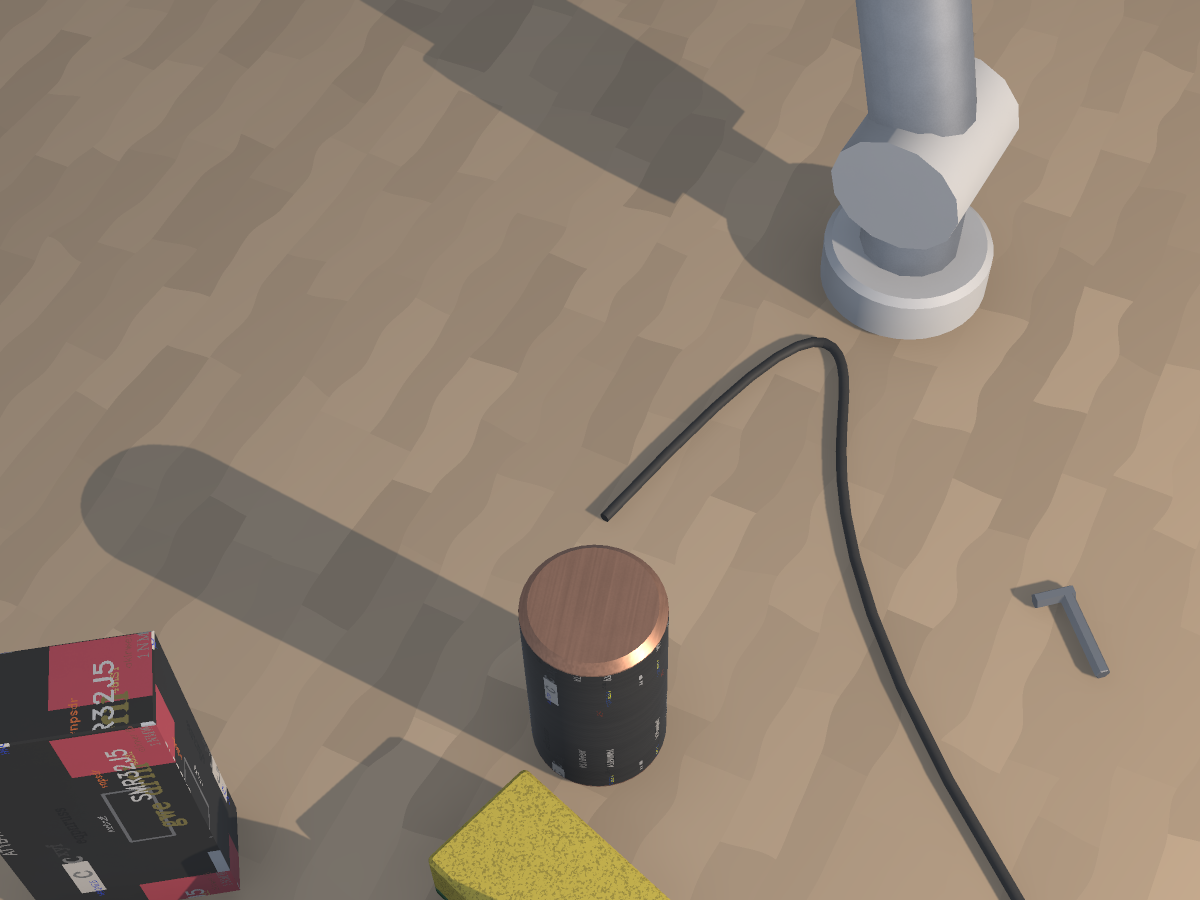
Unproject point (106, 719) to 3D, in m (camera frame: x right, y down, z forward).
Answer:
(-0.191, 0.104, 0.687)

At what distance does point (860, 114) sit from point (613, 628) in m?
0.47

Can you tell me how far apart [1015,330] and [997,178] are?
0.12m

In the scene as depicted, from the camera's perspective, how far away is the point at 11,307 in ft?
3.40

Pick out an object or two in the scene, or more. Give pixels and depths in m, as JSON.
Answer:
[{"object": "hex key", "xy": [1076, 623], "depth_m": 0.896}]

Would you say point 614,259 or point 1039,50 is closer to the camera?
point 614,259

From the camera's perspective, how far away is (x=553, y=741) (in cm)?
82.8

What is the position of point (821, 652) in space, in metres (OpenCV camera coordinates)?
(0.112, 0.102, 0.896)

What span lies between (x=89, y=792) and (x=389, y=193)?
1.544 feet

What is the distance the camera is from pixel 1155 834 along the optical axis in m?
0.84

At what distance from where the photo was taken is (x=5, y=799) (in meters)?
0.72

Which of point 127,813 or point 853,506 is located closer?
point 127,813

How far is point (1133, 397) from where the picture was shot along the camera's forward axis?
0.98 m

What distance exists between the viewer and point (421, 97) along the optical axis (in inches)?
44.44

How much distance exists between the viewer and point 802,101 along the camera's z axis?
112.0 centimetres

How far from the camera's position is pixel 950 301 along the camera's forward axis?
984mm

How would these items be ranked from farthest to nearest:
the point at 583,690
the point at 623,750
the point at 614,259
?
the point at 614,259 → the point at 623,750 → the point at 583,690

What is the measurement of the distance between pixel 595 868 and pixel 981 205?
48.9 cm
